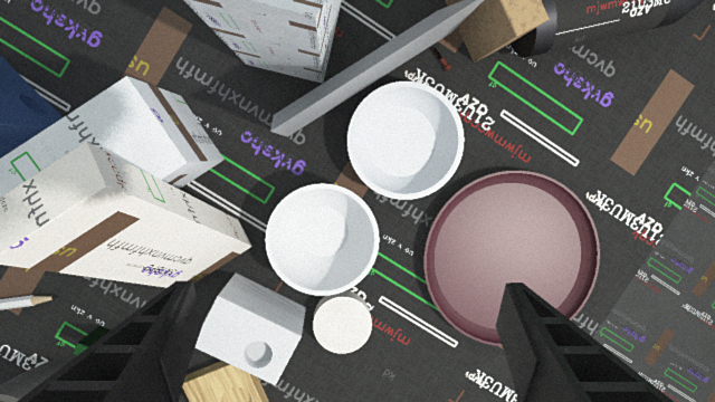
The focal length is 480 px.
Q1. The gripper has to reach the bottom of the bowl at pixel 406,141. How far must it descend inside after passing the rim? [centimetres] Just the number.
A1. 2.6

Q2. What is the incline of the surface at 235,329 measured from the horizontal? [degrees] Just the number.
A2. 0

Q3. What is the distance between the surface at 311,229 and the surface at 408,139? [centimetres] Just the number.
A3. 11.0

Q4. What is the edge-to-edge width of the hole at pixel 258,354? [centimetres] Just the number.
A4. 2.1

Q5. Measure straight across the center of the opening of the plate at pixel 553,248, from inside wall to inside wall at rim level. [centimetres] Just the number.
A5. 14.6

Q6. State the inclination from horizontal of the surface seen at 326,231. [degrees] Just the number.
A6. 0

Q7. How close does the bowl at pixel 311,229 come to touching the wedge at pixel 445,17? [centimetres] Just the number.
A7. 4.1

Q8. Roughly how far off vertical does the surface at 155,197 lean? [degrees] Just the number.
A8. 0

